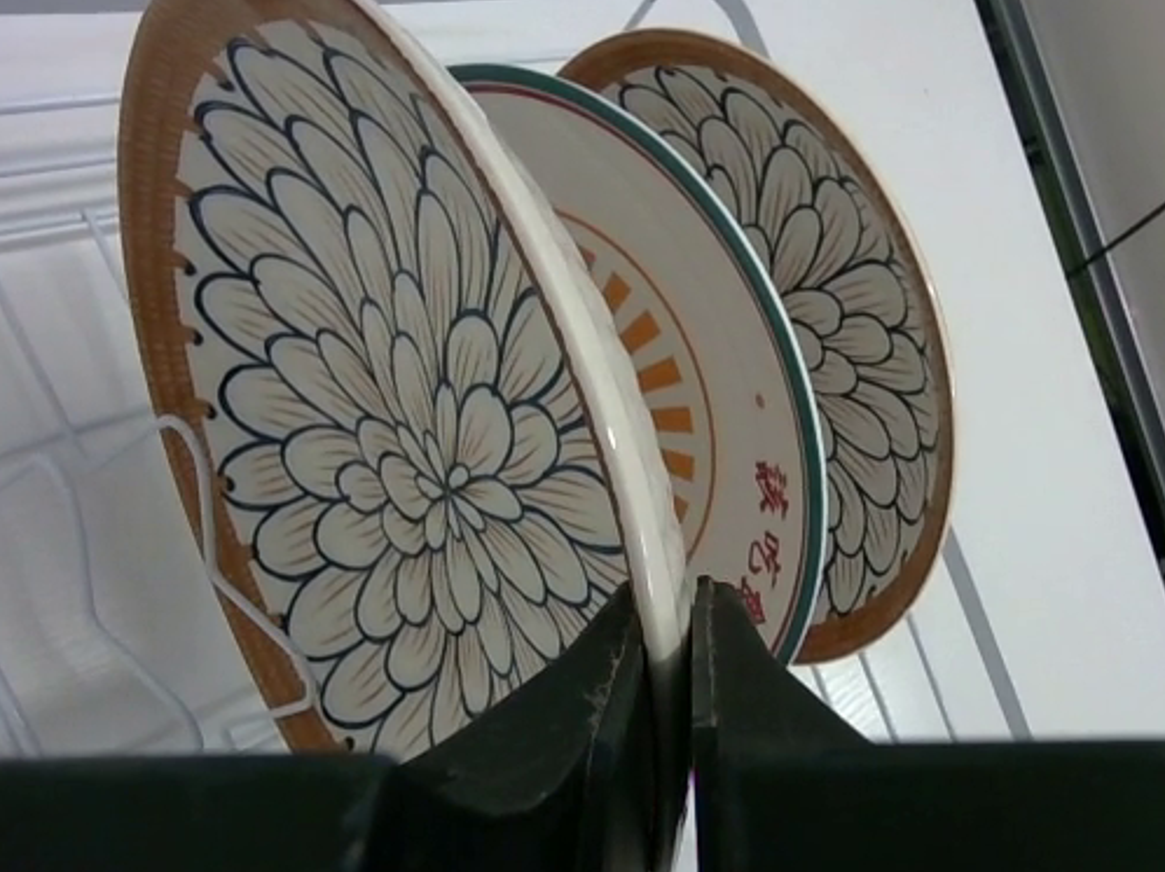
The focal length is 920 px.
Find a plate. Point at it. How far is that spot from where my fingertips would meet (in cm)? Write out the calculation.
Where the fingertips would meet: pixel (676, 601), depth ≈ 14.9 cm
Plate: pixel (810, 204), depth ≈ 26.2 cm
Ahead = object depth − fingertip depth = 26.2 − 14.9 = 11.3 cm
Right of the fingertips ≈ 3.3 cm
Down from the fingertips ≈ -10.0 cm
Straight-line distance = √(ahead² + right² + down²) = √(11.3² + 3.3² + (-10.0)²) = 15.4 cm
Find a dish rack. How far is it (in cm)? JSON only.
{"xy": [87, 655], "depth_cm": 27.7}
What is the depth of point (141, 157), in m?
0.190
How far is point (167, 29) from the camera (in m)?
0.170
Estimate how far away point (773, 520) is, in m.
0.225
